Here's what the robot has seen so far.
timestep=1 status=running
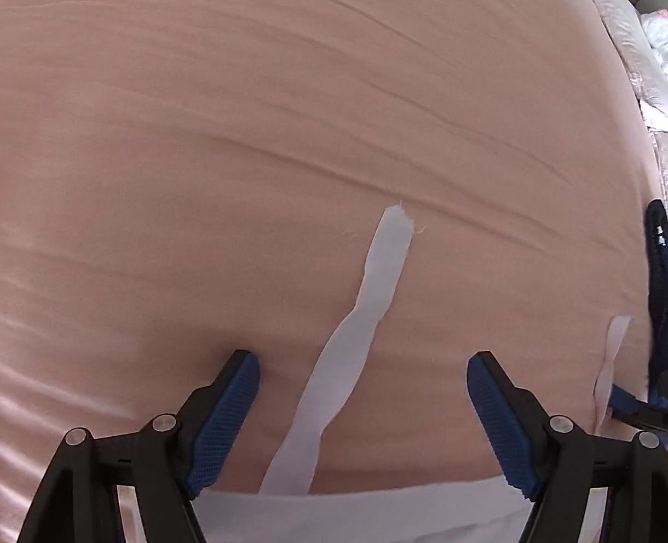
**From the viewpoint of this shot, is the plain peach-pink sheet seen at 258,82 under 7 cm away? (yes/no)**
no

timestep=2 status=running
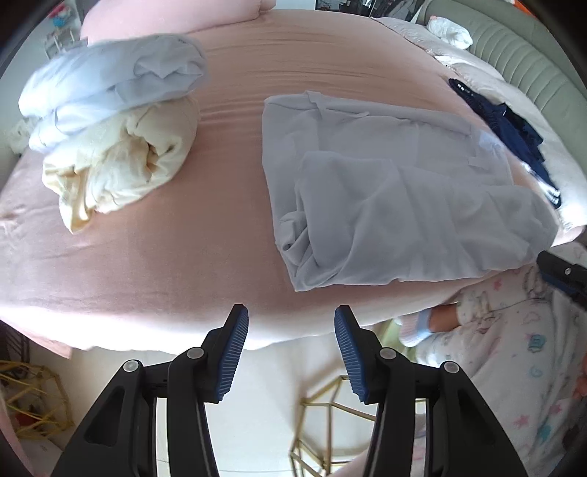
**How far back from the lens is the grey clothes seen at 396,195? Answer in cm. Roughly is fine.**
~13 cm

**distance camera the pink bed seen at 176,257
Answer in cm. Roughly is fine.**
~16 cm

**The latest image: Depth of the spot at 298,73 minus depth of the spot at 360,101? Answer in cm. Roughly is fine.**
~4 cm

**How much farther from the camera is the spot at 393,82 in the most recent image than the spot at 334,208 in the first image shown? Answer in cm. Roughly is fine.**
15 cm

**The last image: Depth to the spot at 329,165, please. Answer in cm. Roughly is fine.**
~14 cm

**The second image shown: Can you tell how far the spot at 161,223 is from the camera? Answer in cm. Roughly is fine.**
~17 cm

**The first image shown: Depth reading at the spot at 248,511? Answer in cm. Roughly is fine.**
~10 cm

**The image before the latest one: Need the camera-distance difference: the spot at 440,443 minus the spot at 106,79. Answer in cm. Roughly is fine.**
~4 cm

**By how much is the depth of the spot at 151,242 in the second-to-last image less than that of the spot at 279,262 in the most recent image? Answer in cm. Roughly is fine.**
6 cm

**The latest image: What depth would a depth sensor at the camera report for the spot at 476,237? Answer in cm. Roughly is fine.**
~14 cm

